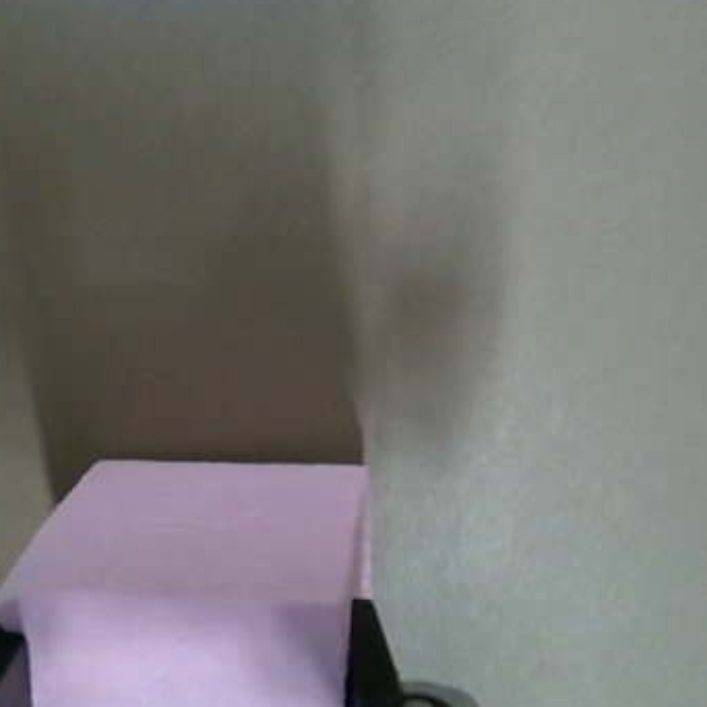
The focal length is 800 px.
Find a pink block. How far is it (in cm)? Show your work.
Pixel: (180, 598)
Endpoints: (31, 653), (345, 659)
Size in pixels = √((345 − 31)² + (659 − 653)²) = 314 px
Physical size ≈ 5.2 cm
Depth = focal length × physical size ÷ size in pixels = 800 × 5.2 ÷ 314 = 13.2 cm
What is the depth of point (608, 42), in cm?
15.4
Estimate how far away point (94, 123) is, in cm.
16.9
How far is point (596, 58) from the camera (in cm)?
15.5
